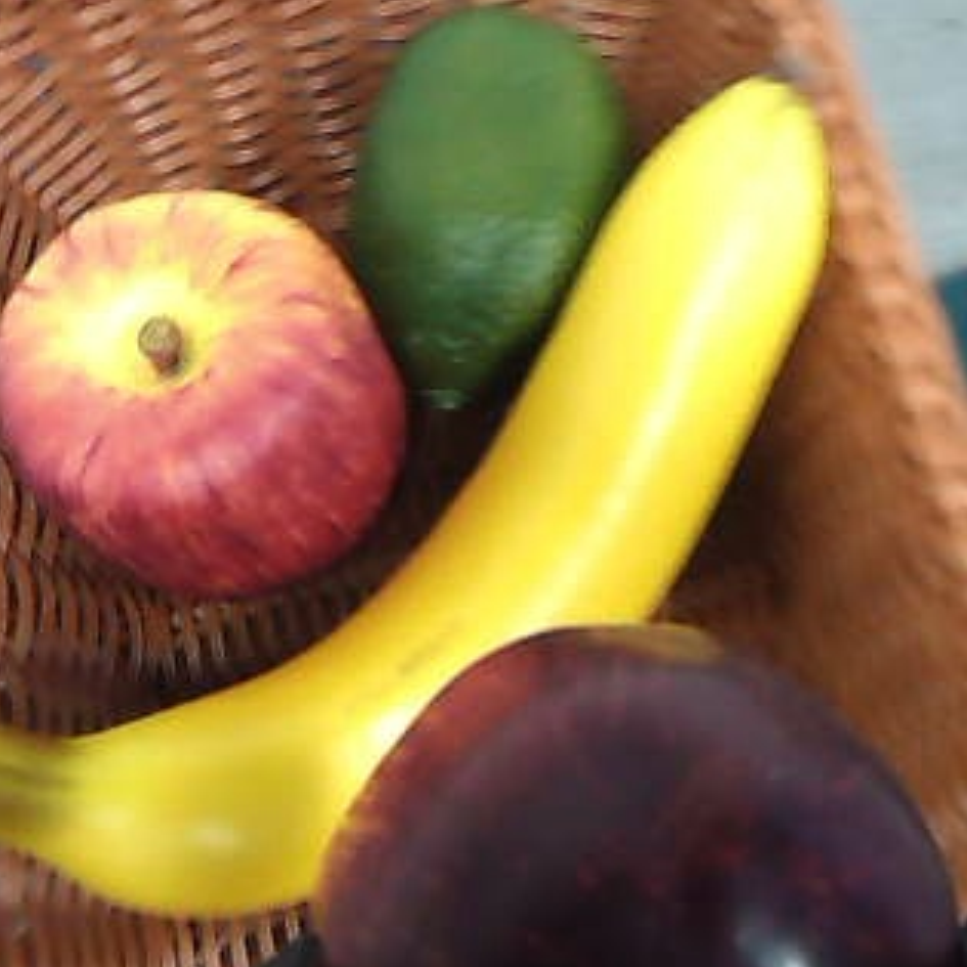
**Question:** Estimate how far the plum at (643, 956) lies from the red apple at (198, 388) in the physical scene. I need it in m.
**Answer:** 0.169 meters

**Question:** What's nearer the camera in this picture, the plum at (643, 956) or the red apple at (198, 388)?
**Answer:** the plum

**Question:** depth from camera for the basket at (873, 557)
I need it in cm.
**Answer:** 26.7 centimeters

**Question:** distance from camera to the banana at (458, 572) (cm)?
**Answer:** 25.3 centimeters

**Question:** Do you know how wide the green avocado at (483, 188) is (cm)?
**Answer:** 4.6 centimeters

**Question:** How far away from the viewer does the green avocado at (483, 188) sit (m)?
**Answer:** 0.259 meters

